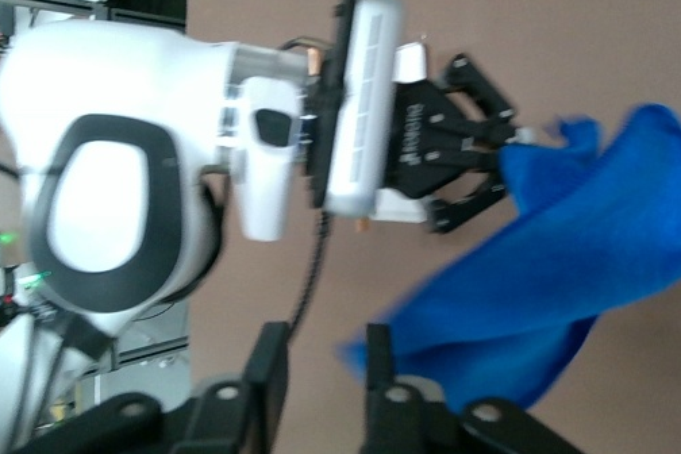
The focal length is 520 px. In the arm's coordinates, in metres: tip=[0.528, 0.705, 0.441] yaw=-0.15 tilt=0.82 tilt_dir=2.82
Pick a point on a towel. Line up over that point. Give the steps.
Towel: pixel (608, 229)
Spot straight below the gripper: (457, 310)
Gap right in the image ≈ 0.029 m
Gap up in the image ≈ 0.028 m
Image right, in the arm's axes = (cos(yaw), sin(yaw)) = (cos(-0.15), sin(-0.15)) = (0.989, -0.149)
Image up, in the arm's axes = (-sin(yaw), cos(yaw)) = (0.149, 0.989)
Move = gap right × image right + gap up × image up = 0.029 × (0.989, -0.149) + 0.028 × (0.149, 0.989) = (0.033, 0.023) m
New position = tip + move = (0.528, 0.705) + (0.033, 0.023) = (0.561, 0.728) m
Distance to move = √(0.033² + 0.023²) = 0.040 m
Lined up before moving (within 0.02 m)? 0.040 ≥ 0.02, so no
